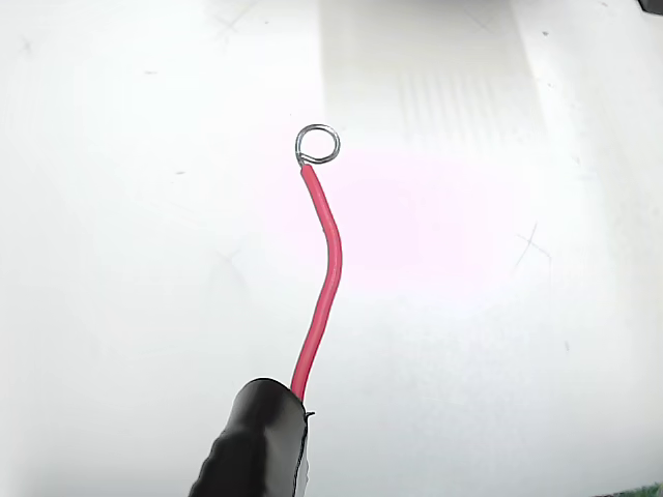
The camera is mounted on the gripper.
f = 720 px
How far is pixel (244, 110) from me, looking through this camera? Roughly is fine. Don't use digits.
Twenty-eight centimetres

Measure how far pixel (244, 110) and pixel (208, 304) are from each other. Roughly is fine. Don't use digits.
Eight centimetres

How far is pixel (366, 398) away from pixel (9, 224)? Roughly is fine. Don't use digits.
Sixteen centimetres

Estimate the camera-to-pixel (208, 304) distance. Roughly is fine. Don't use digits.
Twenty-five centimetres

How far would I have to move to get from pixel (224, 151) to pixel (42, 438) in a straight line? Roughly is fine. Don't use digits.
Thirteen centimetres

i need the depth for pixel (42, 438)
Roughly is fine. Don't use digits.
Twenty-two centimetres

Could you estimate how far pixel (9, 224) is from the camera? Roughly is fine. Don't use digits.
Twenty-six centimetres

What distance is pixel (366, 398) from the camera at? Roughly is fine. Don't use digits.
Twenty-three centimetres

